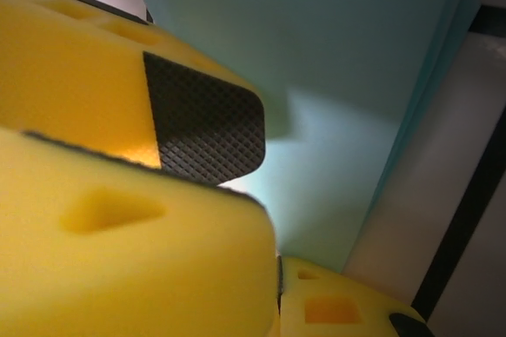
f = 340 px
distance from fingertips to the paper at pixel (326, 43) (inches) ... 2.5
